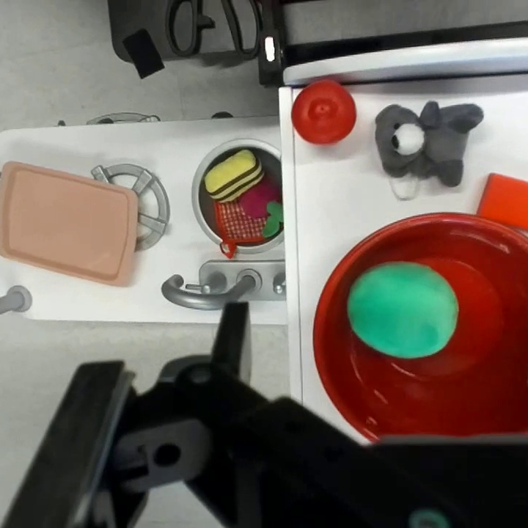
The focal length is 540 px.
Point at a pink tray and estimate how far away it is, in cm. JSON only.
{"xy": [67, 222], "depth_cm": 80.0}
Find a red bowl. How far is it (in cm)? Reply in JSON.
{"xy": [494, 395], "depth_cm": 35.2}
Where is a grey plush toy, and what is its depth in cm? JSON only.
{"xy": [428, 141], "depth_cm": 33.5}
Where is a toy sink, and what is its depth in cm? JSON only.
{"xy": [200, 190], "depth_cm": 78.4}
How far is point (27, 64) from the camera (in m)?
1.27
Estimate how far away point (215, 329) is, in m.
1.29
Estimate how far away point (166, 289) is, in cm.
66.0
